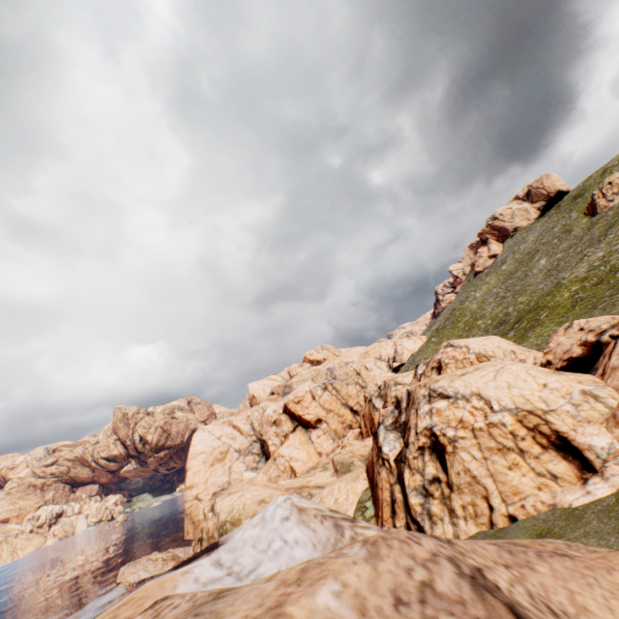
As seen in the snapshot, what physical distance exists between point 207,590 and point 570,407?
47.9ft

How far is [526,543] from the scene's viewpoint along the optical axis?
5664 millimetres

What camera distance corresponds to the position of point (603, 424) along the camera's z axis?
38.0 feet

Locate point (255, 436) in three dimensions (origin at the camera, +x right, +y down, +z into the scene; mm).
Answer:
(-12672, 30024, 73062)

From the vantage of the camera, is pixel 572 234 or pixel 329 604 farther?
pixel 572 234

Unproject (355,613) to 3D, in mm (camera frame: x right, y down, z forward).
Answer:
(442, 2923, 2975)

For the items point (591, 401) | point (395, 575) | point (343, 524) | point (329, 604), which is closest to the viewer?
point (329, 604)

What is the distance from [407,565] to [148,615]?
352 centimetres

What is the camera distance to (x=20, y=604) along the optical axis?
53.3 meters

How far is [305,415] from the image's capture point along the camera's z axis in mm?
65812

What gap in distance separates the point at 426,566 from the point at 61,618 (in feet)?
204

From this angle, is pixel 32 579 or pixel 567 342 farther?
pixel 32 579

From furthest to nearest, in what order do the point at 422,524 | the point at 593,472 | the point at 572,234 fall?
the point at 572,234, the point at 422,524, the point at 593,472

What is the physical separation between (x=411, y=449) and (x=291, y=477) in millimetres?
47799

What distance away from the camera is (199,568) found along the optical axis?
5.63 m

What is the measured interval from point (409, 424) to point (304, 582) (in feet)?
50.8

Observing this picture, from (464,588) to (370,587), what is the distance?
1066 mm

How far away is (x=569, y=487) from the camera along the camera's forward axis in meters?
11.2

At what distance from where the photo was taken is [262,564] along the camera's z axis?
233 inches

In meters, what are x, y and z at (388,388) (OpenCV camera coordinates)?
(12.03, 12.03, 47.22)

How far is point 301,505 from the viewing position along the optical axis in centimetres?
757

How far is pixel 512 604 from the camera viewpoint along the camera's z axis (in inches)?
134

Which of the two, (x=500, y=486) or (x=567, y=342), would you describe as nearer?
(x=500, y=486)
